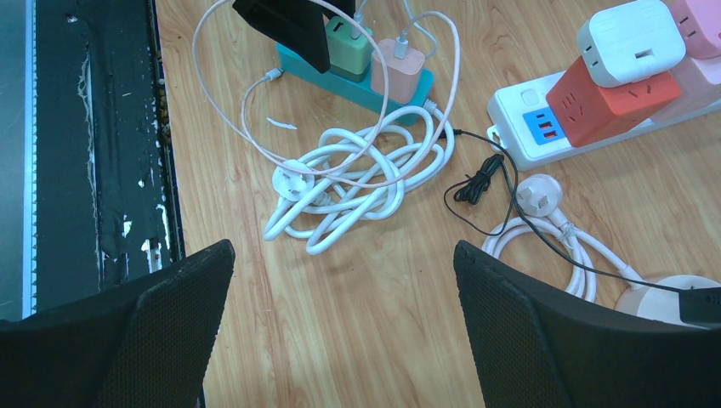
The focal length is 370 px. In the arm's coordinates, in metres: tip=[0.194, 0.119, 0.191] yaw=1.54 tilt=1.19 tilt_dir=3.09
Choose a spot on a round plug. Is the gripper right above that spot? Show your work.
Round plug: at (293, 183)
Going straight down, the gripper lands at: (341, 290)
Gap right in the picture: about -0.041 m
Gap up in the picture: about 0.082 m
Picture right, in the arm's axes = (cos(yaw), sin(yaw)) = (cos(1.54), sin(1.54)) = (0.031, 1.000)
Picture up, in the arm's axes = (-sin(yaw), cos(yaw)) = (-1.000, 0.031)
Move = gap right * picture right + gap up * picture up = -0.041 * (0.031, 1.000) + 0.082 * (-1.000, 0.031) = (-0.083, -0.038) m
New position = tip + move = (0.194, 0.119) + (-0.083, -0.038) = (0.111, 0.081) m
Distance to move = sqrt((-0.083)^2 + (-0.038)^2) = 0.091 m
Lined up (within 0.02 m)? 0.091 >= 0.02, so no
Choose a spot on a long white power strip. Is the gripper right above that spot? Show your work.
Long white power strip: at (519, 99)
Going straight down, the gripper lands at: (341, 290)
Gap right in the picture: about 0.165 m
Gap up in the picture: about 0.173 m
Picture right, in the arm's axes = (cos(yaw), sin(yaw)) = (cos(1.54), sin(1.54)) = (0.031, 1.000)
Picture up, in the arm's axes = (-sin(yaw), cos(yaw)) = (-1.000, 0.031)
Move = gap right * picture right + gap up * picture up = 0.165 * (0.031, 1.000) + 0.173 * (-1.000, 0.031) = (-0.168, 0.170) m
New position = tip + move = (0.194, 0.119) + (-0.168, 0.170) = (0.026, 0.289) m
Distance to move = sqrt((-0.168)^2 + 0.170^2) = 0.239 m
Lined up (within 0.02 m)? 0.239 >= 0.02, so no
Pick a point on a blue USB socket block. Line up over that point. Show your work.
Blue USB socket block: at (542, 121)
Going straight down, the gripper lands at: (341, 290)
Gap right in the picture: about 0.182 m
Gap up in the picture: about 0.150 m
Picture right, in the arm's axes = (cos(yaw), sin(yaw)) = (cos(1.54), sin(1.54)) = (0.031, 1.000)
Picture up, in the arm's axes = (-sin(yaw), cos(yaw)) = (-1.000, 0.031)
Move = gap right * picture right + gap up * picture up = 0.182 * (0.031, 1.000) + 0.150 * (-1.000, 0.031) = (-0.144, 0.187) m
New position = tip + move = (0.194, 0.119) + (-0.144, 0.187) = (0.050, 0.306) m
Distance to move = sqrt((-0.144)^2 + 0.187^2) = 0.236 m
Lined up before moving (within 0.02 m)? 0.236 >= 0.02, so no
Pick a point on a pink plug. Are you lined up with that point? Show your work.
Pink plug: at (704, 44)
Going straight down, the gripper lands at: (341, 290)
Gap right in the picture: about 0.273 m
Gap up in the picture: about 0.172 m
Picture right, in the arm's axes = (cos(yaw), sin(yaw)) = (cos(1.54), sin(1.54)) = (0.031, 1.000)
Picture up, in the arm's axes = (-sin(yaw), cos(yaw)) = (-1.000, 0.031)
Move = gap right * picture right + gap up * picture up = 0.273 * (0.031, 1.000) + 0.172 * (-1.000, 0.031) = (-0.164, 0.278) m
New position = tip + move = (0.194, 0.119) + (-0.164, 0.278) = (0.030, 0.397) m
Distance to move = sqrt((-0.164)^2 + 0.278^2) = 0.323 m
Lined up (within 0.02 m)? 0.323 >= 0.02, so no
